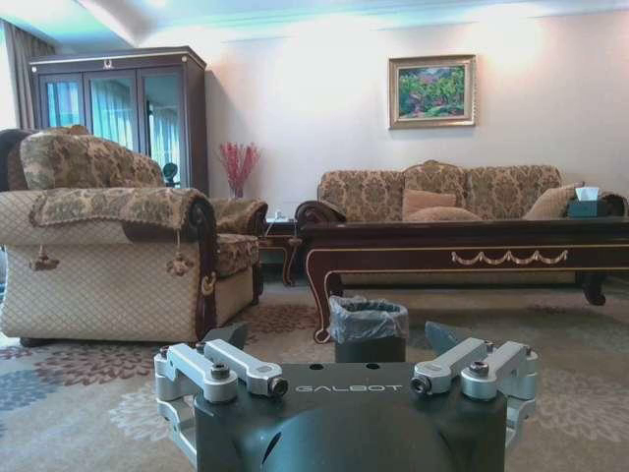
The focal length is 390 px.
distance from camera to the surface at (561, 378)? About 127.3 cm.
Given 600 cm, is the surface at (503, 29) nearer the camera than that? Yes.
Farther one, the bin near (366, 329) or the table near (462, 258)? The table.
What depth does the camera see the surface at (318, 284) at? About 168.3 cm.
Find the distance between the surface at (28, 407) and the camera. About 115.1 cm.
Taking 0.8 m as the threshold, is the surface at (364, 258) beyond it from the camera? Yes.
